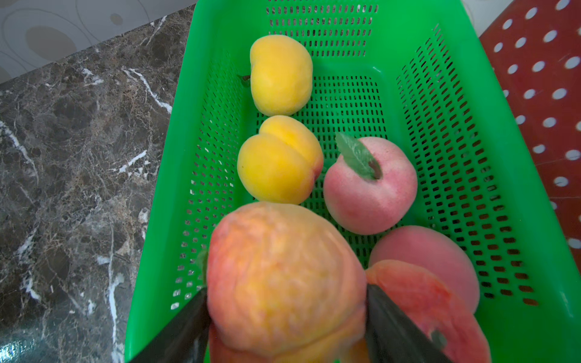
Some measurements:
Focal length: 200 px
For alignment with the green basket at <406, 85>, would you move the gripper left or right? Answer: right
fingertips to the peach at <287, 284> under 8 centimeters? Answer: Yes.
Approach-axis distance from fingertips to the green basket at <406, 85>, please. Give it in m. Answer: 0.210
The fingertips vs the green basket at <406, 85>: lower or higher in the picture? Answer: Lower.
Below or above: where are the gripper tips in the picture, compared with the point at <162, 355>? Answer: Above.
